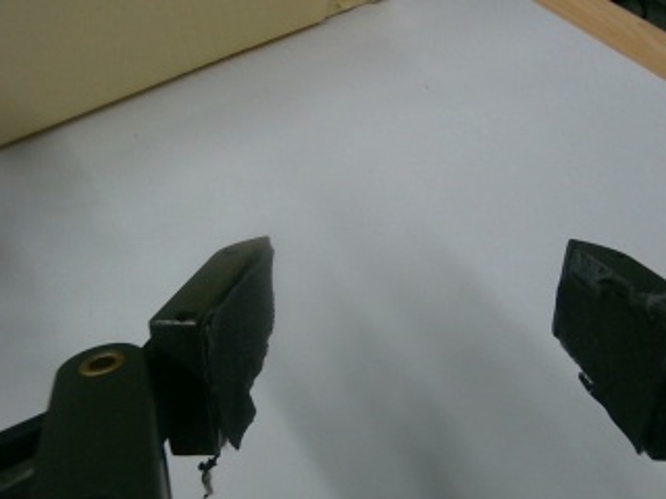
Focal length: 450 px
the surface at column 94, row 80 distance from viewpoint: 10.8 inches
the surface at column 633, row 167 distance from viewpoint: 10.5 inches
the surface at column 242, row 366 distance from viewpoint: 3.3 inches
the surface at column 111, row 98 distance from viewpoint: 11.3 inches
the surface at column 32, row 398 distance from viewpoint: 7.8 inches
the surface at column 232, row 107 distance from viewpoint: 11.5 inches
